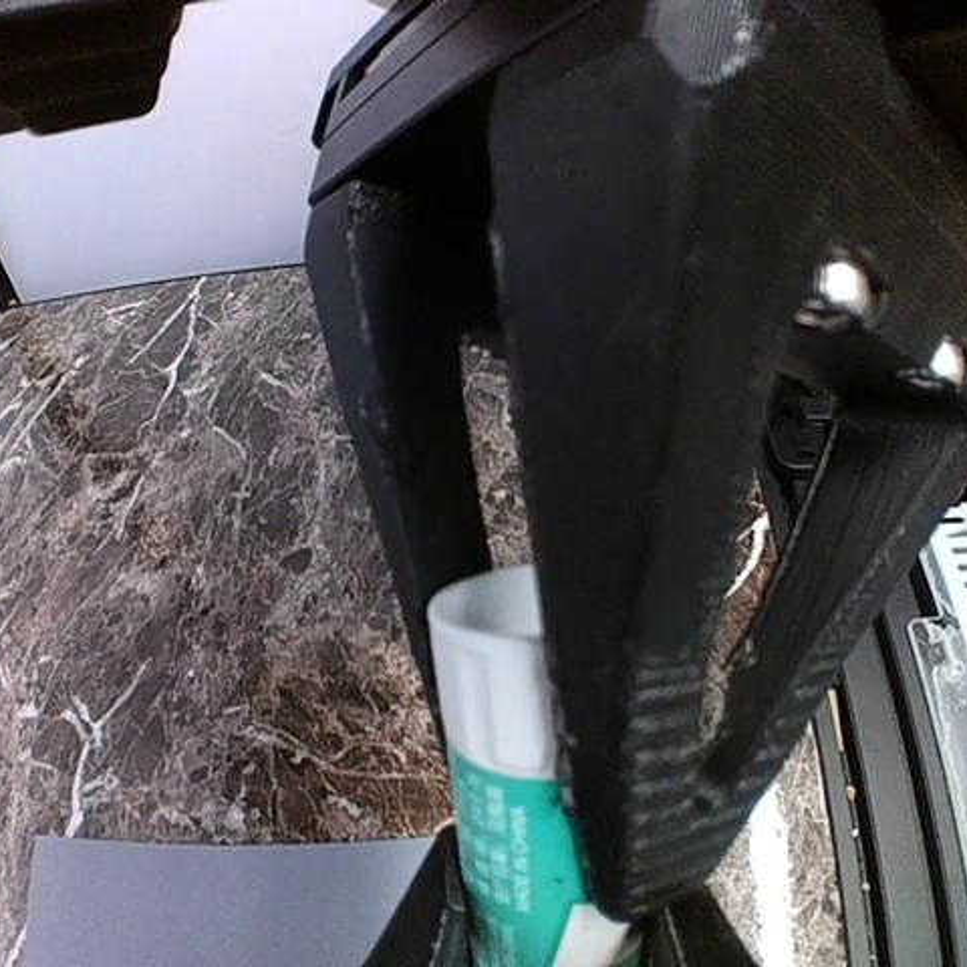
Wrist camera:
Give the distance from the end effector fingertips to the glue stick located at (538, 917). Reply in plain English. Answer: Straight-line range from the fingertips to the glue stick located at (538, 917): 27 mm.
